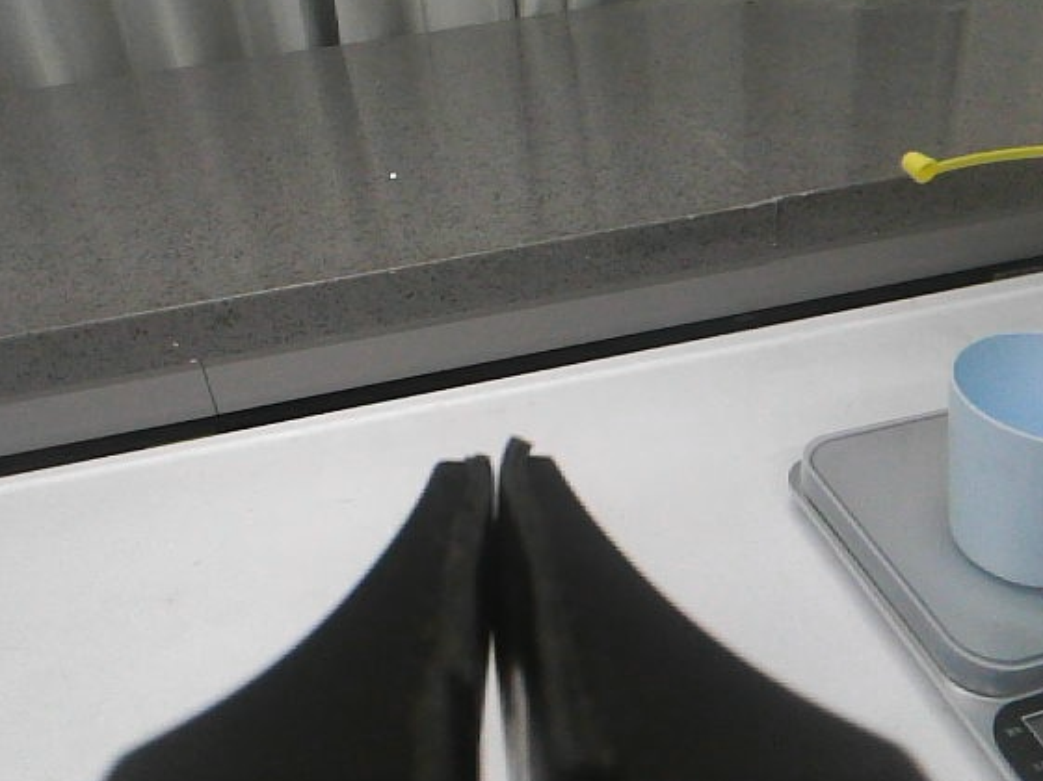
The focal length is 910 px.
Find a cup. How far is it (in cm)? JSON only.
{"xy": [1017, 389], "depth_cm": 37.8}
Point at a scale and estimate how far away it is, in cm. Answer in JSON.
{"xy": [997, 644], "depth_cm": 35.0}
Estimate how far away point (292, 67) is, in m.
1.008
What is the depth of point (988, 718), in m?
0.346
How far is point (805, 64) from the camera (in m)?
0.810
